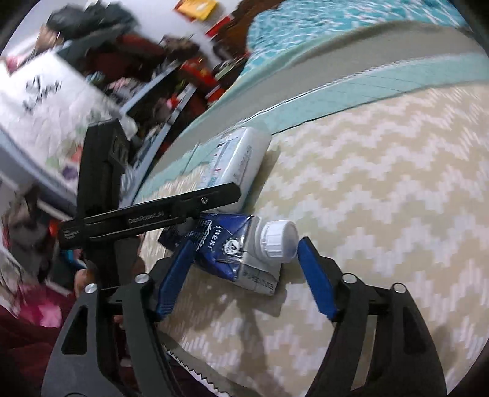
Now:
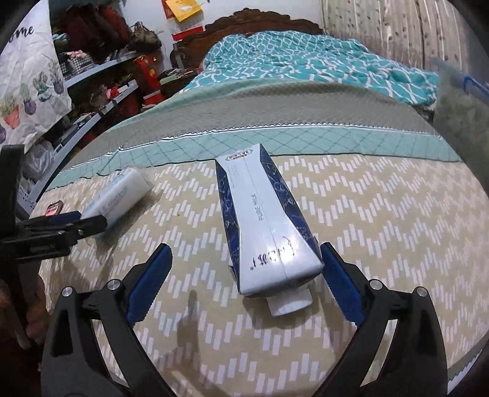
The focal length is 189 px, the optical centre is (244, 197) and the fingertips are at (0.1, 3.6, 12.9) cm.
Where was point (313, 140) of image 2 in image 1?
[385, 83]
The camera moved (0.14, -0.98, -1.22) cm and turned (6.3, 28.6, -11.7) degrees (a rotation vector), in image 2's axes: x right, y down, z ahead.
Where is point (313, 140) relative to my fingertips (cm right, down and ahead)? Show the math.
Same point in image 1: (385, 83)
Lens distortion: too large to triangulate
Estimated depth ~ 24.4 cm
Right of the camera ~ 9.7 cm
Down from the camera ~ -7.9 cm
From the fingertips = (right, down, depth) - fingertips = (9.7, -7.9, 24.4) - (0.1, 3.6, 12.9) = (9.6, -11.5, 11.5) cm
Between the fingers? no
